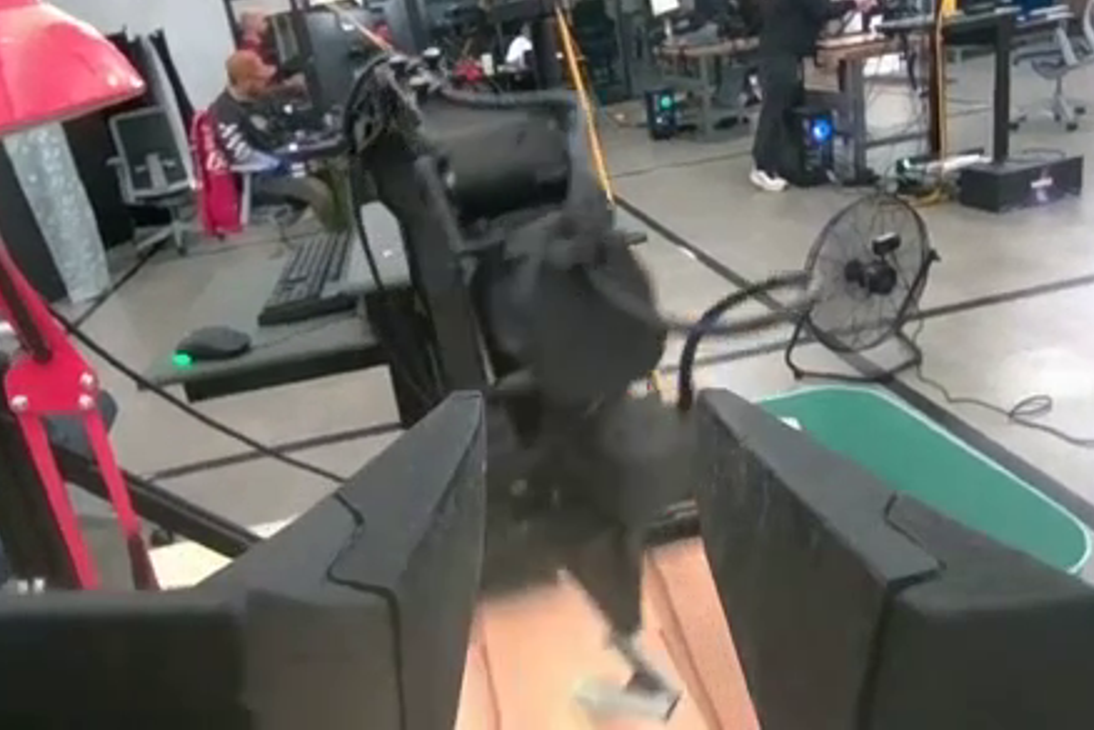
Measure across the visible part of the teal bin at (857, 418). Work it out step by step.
True size ≈ 25.8 cm
Edges: (808, 391), (1087, 558)
Size in the image = √((1087 − 808)² + (558 − 391)²) = 325 px
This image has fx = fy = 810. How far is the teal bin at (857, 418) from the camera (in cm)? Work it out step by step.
Distance from the camera = focal length × true size / size in the image = 810 × 25.8 / 325 = 64.3 cm
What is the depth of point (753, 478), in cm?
8.4
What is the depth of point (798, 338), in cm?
310.2
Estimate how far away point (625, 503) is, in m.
0.394
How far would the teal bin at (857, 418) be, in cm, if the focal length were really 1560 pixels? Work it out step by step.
Distance from the camera = focal length × true size / size in the image = 1560 × 25.8 / 325 = 123.8 cm
